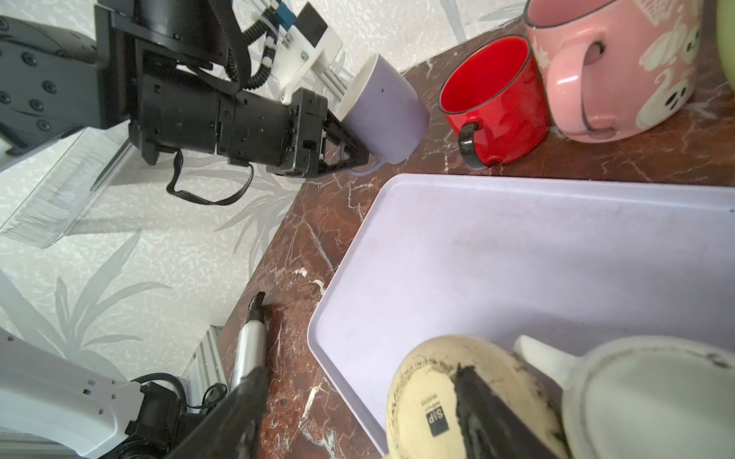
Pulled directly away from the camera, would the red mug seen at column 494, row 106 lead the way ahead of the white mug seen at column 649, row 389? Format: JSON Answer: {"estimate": "yes"}
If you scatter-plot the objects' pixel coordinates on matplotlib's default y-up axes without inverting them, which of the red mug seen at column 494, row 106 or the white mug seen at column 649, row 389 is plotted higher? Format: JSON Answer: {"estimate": "the white mug"}
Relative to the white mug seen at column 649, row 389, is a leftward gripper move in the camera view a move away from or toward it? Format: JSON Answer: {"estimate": "away from"}
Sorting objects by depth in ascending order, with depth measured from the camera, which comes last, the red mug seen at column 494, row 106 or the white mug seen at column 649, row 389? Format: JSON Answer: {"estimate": "the red mug"}
